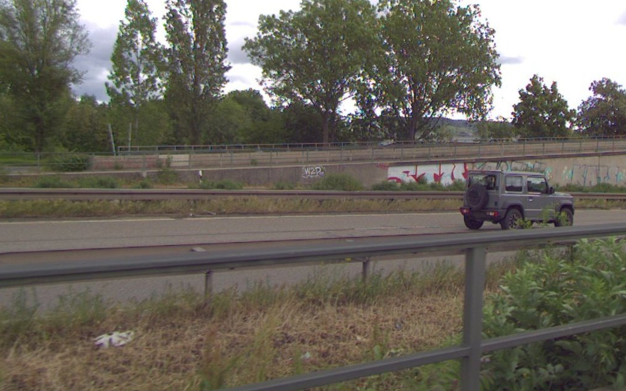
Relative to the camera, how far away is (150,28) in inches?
1961

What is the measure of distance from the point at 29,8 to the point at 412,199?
30.8 meters

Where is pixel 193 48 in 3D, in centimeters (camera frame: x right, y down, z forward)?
(-907, -1088, 4627)

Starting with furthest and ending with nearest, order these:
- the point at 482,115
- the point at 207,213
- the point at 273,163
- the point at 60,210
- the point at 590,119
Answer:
the point at 590,119, the point at 482,115, the point at 273,163, the point at 207,213, the point at 60,210

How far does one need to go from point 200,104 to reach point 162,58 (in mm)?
4595

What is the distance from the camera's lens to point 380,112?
6108cm

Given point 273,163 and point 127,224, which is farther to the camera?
point 273,163

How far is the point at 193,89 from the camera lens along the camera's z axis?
154ft

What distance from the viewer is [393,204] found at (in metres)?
22.0

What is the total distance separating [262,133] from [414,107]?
13.8m

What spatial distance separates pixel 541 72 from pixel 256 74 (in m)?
34.1

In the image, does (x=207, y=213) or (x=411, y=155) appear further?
(x=411, y=155)

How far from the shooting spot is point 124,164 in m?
32.6

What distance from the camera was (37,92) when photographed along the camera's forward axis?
1658 inches

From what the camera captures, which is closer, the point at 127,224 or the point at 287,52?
the point at 127,224

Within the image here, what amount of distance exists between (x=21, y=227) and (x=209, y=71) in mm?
34723

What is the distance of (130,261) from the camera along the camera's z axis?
19.2 ft

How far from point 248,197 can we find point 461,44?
3757 cm

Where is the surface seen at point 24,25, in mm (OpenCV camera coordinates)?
(-18659, -10639, 39665)

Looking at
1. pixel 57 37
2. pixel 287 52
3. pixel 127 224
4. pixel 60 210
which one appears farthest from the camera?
pixel 287 52

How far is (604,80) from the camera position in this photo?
71270 mm

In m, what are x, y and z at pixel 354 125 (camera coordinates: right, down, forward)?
(4.36, -6.99, 61.89)

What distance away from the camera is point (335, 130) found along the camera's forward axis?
64.8 m
